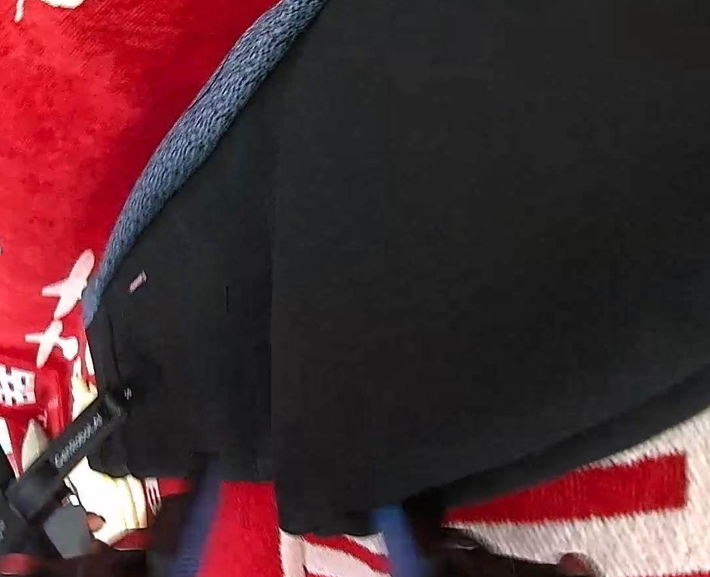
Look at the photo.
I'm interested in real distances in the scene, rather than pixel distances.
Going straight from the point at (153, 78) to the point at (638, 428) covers 353 millimeters.
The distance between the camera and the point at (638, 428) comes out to 80 millimeters.
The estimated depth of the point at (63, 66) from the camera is 217 millimeters.
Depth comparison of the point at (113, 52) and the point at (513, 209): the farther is the point at (113, 52).
